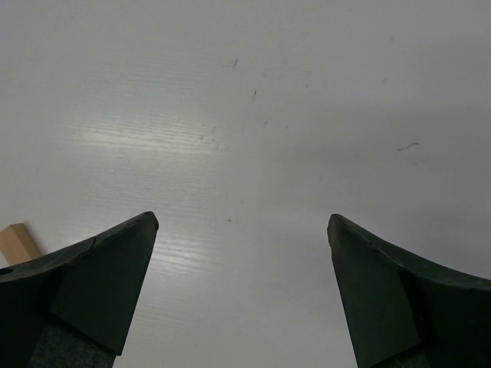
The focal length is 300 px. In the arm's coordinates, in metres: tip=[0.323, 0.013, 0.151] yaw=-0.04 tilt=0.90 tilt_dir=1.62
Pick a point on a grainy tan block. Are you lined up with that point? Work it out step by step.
Grainy tan block: pixel (19, 248)
Going straight down, the gripper lands at: (264, 204)
Error right in the picture ≈ -0.248 m
Error up in the picture ≈ -0.048 m
Picture right, in the arm's axes = (cos(yaw), sin(yaw)) = (cos(-0.04), sin(-0.04)) = (0.999, -0.040)
Picture up, in the arm's axes = (-sin(yaw), cos(yaw)) = (0.040, 0.999)
Move = error right × picture right + error up × picture up = -0.248 × (0.999, -0.040) + (-0.048) × (0.040, 0.999) = (-0.250, -0.038) m
Goal = tip + move = (0.323, 0.013) + (-0.250, -0.038) = (0.073, -0.025) m
Length of the move = √((-0.250)² + (-0.038)²) = 0.253 m
Lined up (within 0.02 m)? 0.253 ≥ 0.02, so no
